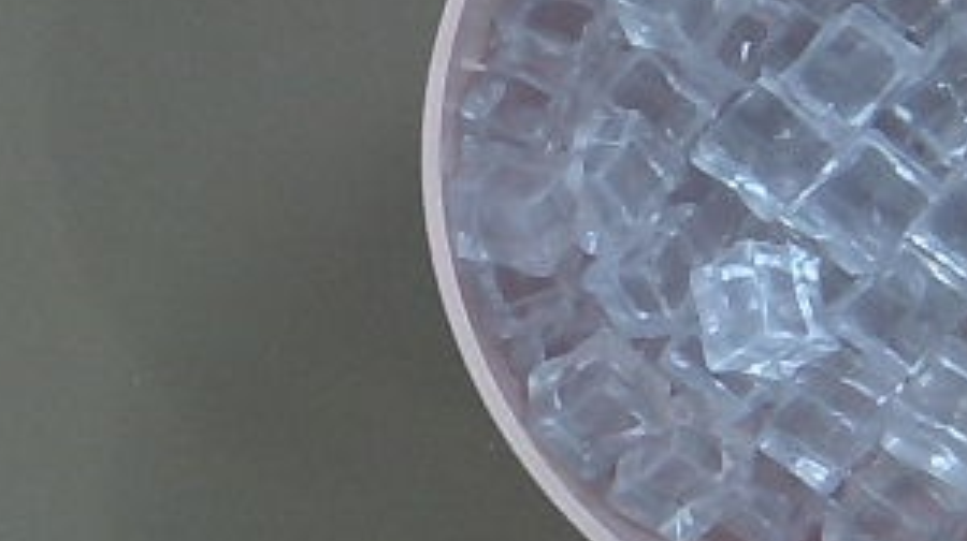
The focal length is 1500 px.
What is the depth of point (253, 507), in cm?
37.0
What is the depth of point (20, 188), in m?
0.379
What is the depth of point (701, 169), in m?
0.333
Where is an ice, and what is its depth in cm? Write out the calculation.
Position in the image: (755, 294)
Edge pixels: (745, 244), (777, 378)
Size in pixels = √((777 − 745)² + (378 − 244)²) = 138 px
Actual size ≈ 3.0 cm
Depth = focal length × actual size / size in pixels = 1500 × 3.0 / 138 = 32.6 cm
